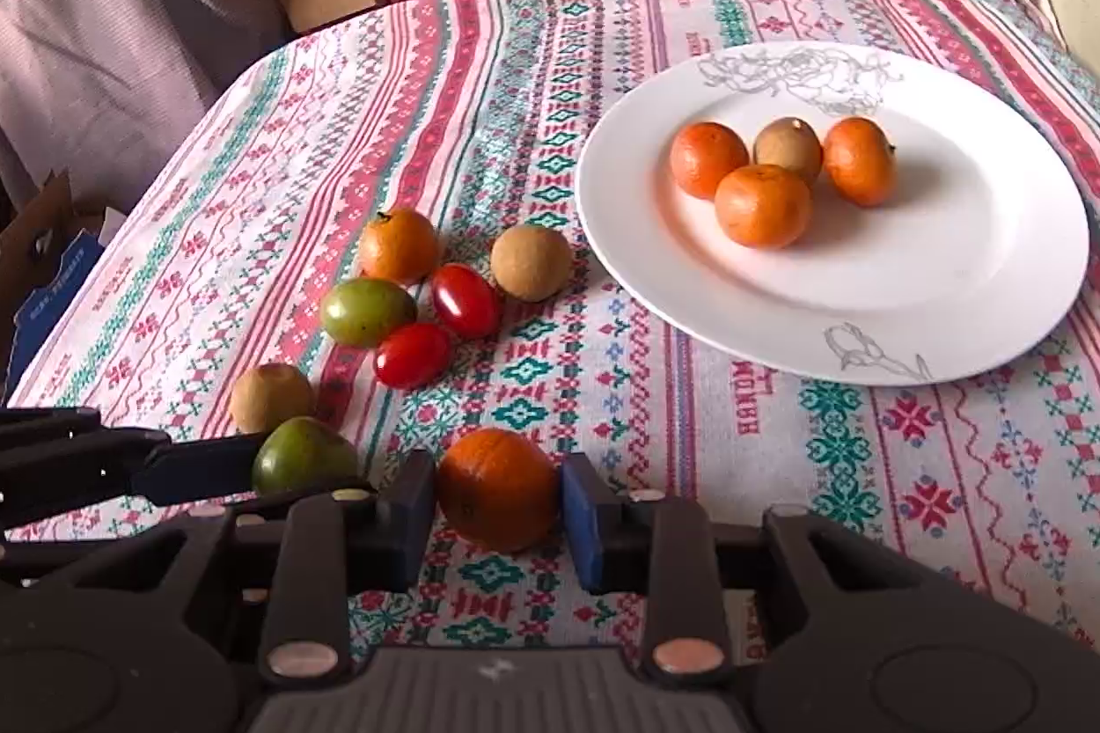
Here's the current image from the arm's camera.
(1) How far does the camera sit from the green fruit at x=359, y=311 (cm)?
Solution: 23.1 cm
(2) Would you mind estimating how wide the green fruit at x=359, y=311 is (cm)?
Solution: 3.2 cm
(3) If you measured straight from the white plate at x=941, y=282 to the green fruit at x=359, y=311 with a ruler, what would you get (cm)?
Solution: 20.7 cm
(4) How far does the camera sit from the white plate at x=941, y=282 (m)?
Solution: 0.188 m
